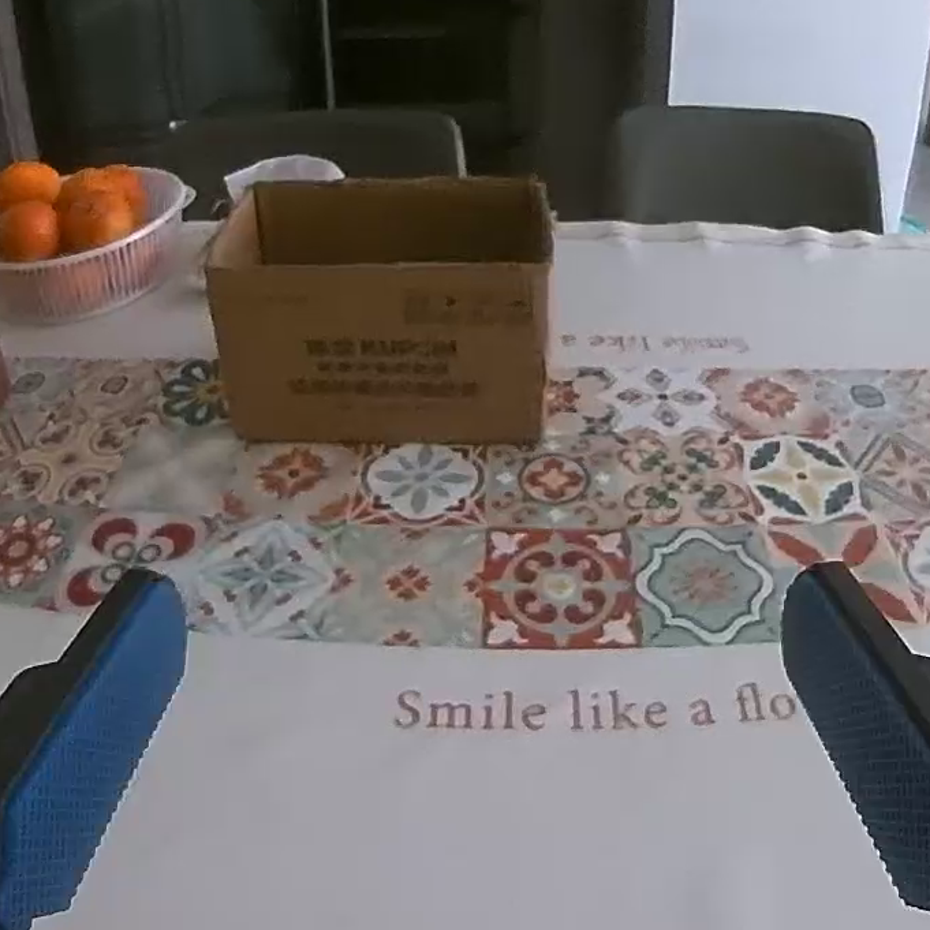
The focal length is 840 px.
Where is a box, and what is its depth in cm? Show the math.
Location: (383, 313)
Edges: (209, 310), (549, 310)
Size in the image = 549 − 209 = 340 px
True size ≈ 22.8 cm
Depth = focal length × true size / size in the image = 840 × 22.8 / 340 = 56.3 cm
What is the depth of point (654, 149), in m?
0.975
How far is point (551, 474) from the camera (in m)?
0.585
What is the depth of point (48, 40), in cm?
172.8
